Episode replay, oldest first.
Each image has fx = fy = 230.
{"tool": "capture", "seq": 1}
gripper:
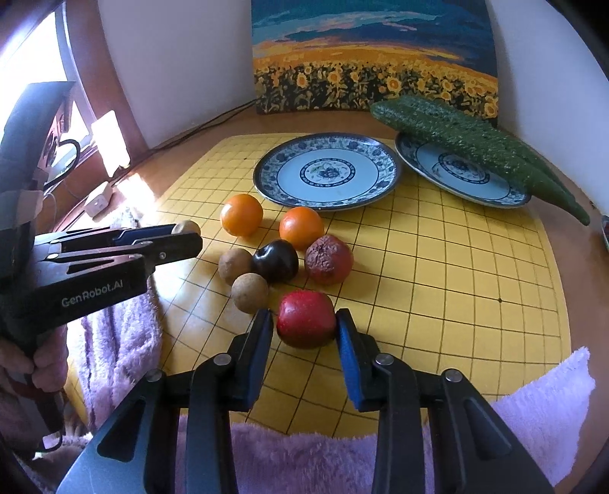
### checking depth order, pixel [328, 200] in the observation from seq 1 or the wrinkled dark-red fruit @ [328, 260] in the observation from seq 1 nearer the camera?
The wrinkled dark-red fruit @ [328, 260] in the observation from seq 1.

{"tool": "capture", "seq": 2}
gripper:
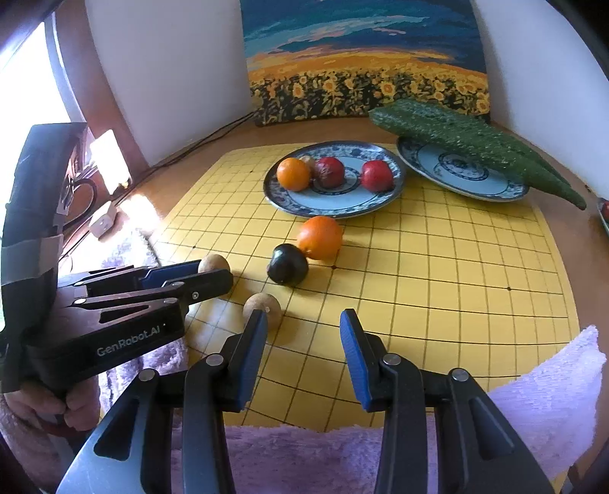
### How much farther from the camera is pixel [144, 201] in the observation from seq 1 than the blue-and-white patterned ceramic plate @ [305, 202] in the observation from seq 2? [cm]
5.0 cm.

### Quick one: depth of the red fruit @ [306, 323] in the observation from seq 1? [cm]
9.9 cm.

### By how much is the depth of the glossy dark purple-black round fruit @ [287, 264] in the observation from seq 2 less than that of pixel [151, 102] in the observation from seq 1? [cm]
21.8 cm.

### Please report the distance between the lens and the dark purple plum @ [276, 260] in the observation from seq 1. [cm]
13.7 cm.

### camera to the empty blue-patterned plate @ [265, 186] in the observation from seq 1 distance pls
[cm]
21.1 cm.

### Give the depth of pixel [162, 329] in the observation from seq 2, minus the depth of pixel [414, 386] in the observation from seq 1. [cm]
2.4 cm.

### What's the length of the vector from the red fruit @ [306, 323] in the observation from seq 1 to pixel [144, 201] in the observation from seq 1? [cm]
30.2 cm.

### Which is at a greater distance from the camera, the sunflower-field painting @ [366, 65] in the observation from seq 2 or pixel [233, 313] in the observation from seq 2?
The sunflower-field painting @ [366, 65] in the observation from seq 2.

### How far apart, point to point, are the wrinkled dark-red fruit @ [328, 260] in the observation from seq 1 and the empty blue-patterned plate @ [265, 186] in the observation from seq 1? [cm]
11.5 cm.

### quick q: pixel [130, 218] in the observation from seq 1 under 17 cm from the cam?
No.

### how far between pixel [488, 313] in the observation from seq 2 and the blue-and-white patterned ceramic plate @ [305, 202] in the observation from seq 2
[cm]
18.2 cm.

